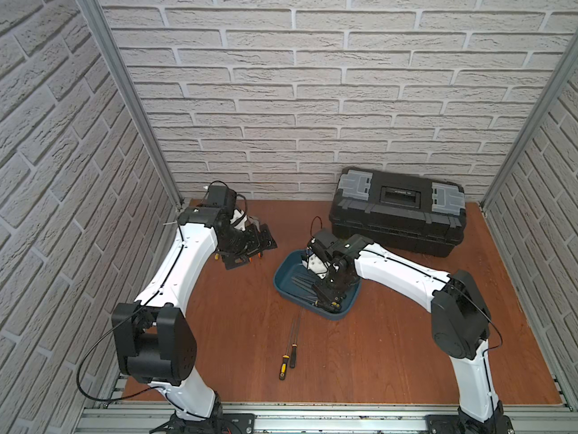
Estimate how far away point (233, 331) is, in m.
0.91
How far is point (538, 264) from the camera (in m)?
0.99
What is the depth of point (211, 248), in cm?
59.2
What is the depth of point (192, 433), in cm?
69.0
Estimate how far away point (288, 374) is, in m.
0.85
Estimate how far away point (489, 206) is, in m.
1.25
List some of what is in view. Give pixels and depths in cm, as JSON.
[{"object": "black plastic toolbox", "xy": [405, 213], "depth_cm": 97.2}]
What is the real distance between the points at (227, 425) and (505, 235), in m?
1.07
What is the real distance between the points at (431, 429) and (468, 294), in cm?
40.9
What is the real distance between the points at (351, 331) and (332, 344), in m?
0.07
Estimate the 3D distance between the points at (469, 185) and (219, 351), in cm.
103.3
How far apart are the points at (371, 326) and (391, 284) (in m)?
0.36
